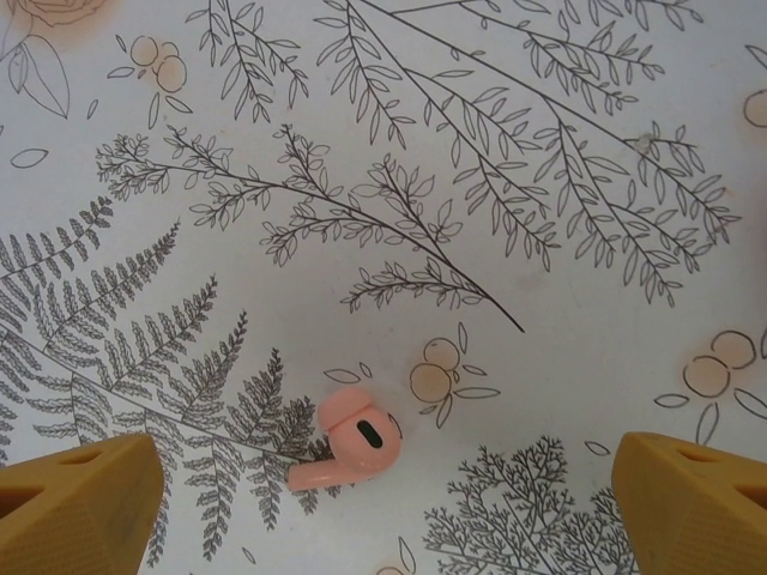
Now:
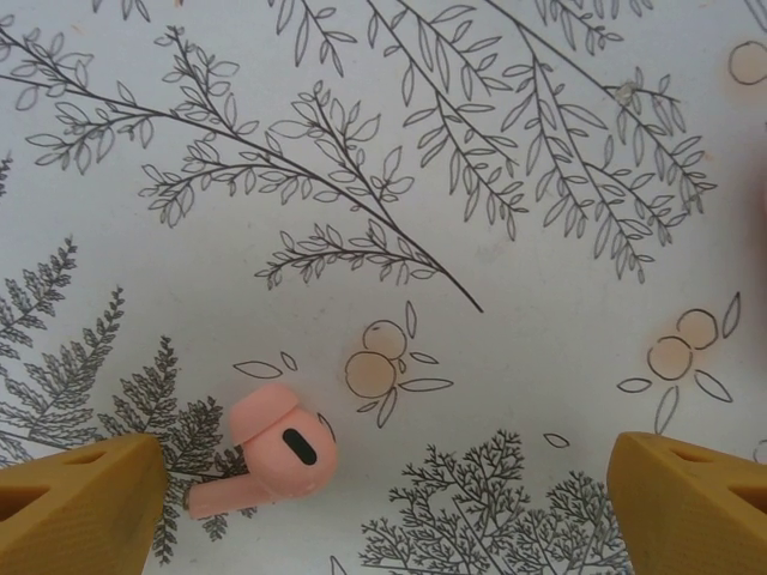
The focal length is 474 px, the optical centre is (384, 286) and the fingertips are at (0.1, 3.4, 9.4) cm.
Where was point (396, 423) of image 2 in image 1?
[452, 424]
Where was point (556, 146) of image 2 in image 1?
[583, 192]
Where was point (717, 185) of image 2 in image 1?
[741, 217]
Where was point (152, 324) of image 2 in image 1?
[266, 338]
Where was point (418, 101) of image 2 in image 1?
[464, 163]
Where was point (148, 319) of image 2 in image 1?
[263, 335]
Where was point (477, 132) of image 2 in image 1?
[513, 184]
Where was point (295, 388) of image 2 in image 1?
[370, 391]
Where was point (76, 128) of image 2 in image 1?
[220, 199]
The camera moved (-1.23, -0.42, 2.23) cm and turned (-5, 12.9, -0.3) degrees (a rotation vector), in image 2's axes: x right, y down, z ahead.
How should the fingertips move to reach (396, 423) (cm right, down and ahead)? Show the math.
Match in image 1: (452, 424)
Lens distortion: small
Corrected for the turn = (452, 424) rotated by (5, -12.9, 0.3) degrees = (344, 379)
Shift in x = 344 - 396 = -52 px
Pixels from centre = 344 - 384 = -40 px
Depth = (focal length · move right - pixels from centre · move ahead) / shift = (474 · (-1.23) - (-40) · 2.23) / (-52) = (-583.02 - (-89.2)) / (-52) = -493.82 / (-52) = 9.5 cm
Right of the camera = (x - centre x) · depth / focal length = (396 - 384) · 9.5 / 474 = 0.2 cm
Down from the camera = (y - centre y) · depth / focal length = (423 - 286) · 9.5 / 474 = 2.7 cm
Offset = (right, down, depth) - fingertips = (0.2, 2.7, 9.5) - (0.1, 3.4, 9.4) = (0.1, -0.7, 0.1) cm
Is that point where the fingertips would close? yes
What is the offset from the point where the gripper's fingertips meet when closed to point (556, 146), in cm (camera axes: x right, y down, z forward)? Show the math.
Match in image 1: (583, 192)
Lens distortion: small
Corrected for the turn = (583, 192) rotated by (5, -12.9, 0.3) degrees = (470, 156)
Shift in x = 470 - 556 = -86 px
Pixels from centre = 470 - 384 = 86 px
Depth = (focal length · move right - pixels from centre · move ahead) / shift = (474 · (-1.23) - 86 · 2.23) / (-86) = (-583.02 - 191.78) / (-86) = -774.8 / (-86) = 9.0 cm
Right of the camera = (x - centre x) · depth / focal length = (556 - 384) · 9.0 / 474 = 3.3 cm
Down from the camera = (y - centre y) · depth / focal length = (146 - 286) · 9.0 / 474 = -2.7 cm
Offset = (right, down, depth) - fingertips = (3.3, -2.7, 9.0) - (0.1, 3.4, 9.4) = (3.2, -6.1, -0.4) cm
Is that point where the fingertips would close? no
